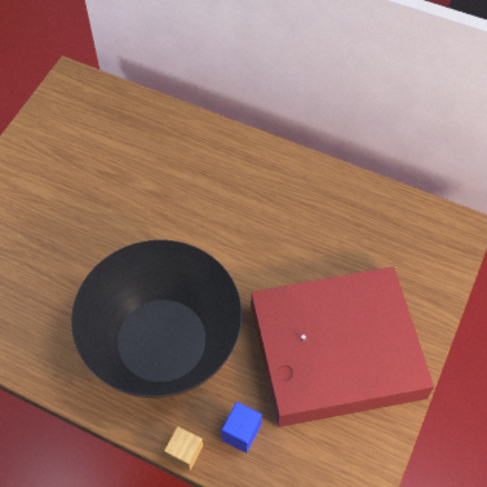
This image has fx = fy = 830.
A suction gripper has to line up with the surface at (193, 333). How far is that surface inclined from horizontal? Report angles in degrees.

0°

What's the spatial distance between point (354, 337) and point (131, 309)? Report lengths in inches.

12.6 inches

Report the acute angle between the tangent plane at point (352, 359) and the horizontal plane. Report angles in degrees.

0°

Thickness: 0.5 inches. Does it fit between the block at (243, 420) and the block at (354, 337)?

yes

